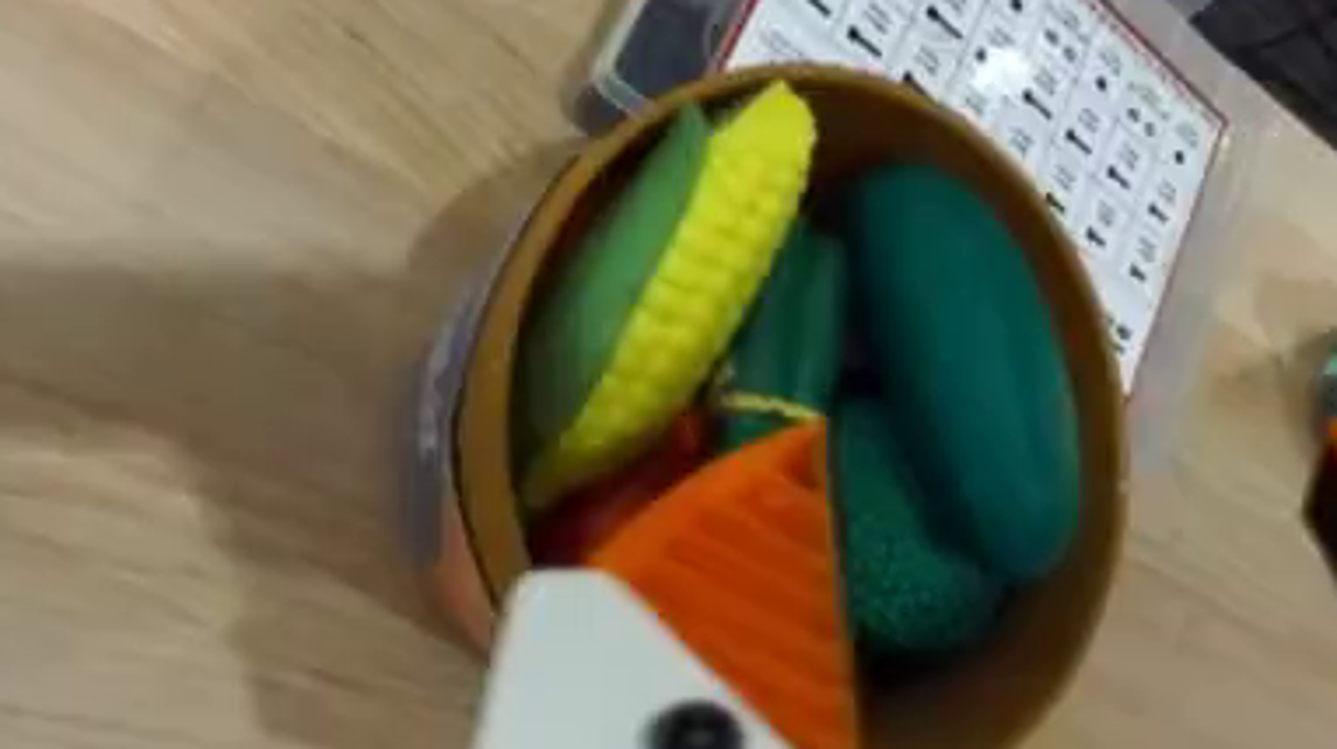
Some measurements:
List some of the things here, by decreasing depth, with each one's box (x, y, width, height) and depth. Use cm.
1. green toy cucumber: [833, 399, 168, 259]; 24.4 cm
2. green toy cucumber: [847, 164, 235, 417]; 24.2 cm
3. green toy cucumber: [714, 220, 133, 232]; 24.1 cm
4. yellow toy corn: [522, 80, 294, 431]; 21.2 cm

